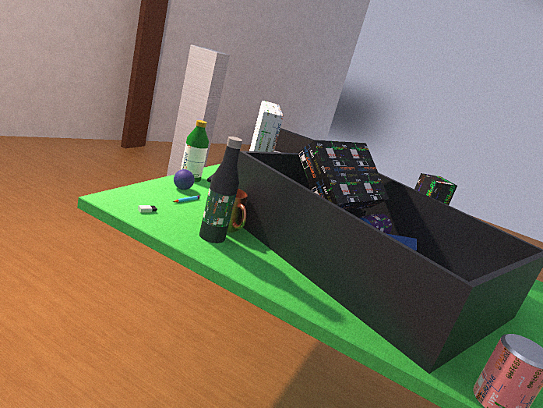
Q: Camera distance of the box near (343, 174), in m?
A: 1.019 m
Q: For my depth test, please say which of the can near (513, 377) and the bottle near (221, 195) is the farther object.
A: the bottle
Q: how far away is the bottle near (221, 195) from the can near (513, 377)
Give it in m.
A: 0.587 m
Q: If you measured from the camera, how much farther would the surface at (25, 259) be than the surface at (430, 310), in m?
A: 1.300 m
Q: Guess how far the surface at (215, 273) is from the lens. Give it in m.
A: 0.824 m
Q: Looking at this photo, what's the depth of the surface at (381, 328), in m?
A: 0.764 m
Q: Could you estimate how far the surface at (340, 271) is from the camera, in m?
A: 0.825 m
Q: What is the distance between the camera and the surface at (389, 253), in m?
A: 0.745 m
